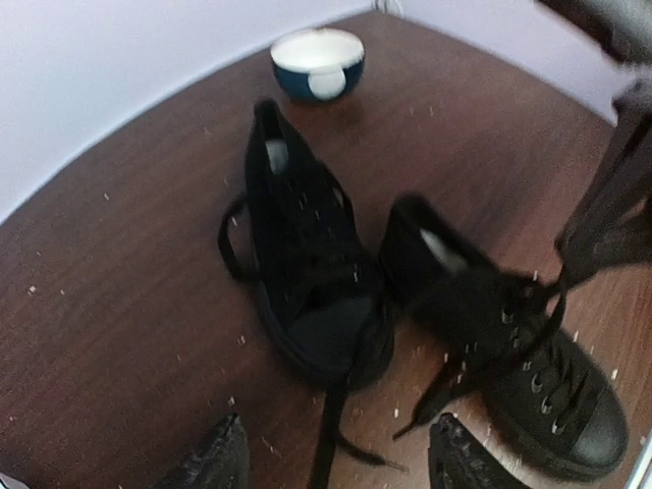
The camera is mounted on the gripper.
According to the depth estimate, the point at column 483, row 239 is 28.7 cm from the camera.
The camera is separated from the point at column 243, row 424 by 21.6 cm.
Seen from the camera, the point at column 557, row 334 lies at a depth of 19.5 cm.
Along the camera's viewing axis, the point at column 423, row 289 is 21.5 cm out.
